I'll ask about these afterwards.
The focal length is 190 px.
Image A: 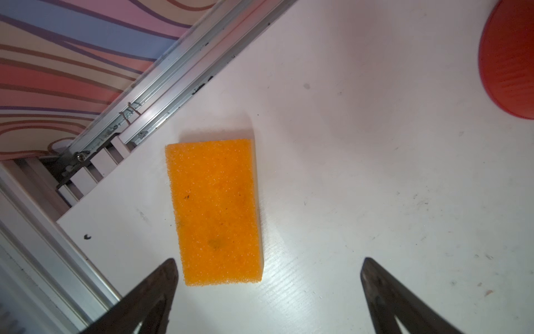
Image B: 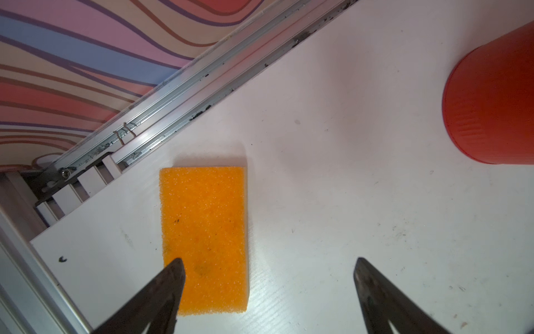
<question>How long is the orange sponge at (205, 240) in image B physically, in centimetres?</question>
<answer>11.5 cm</answer>
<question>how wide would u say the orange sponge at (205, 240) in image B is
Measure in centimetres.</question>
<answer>6.9 cm</answer>
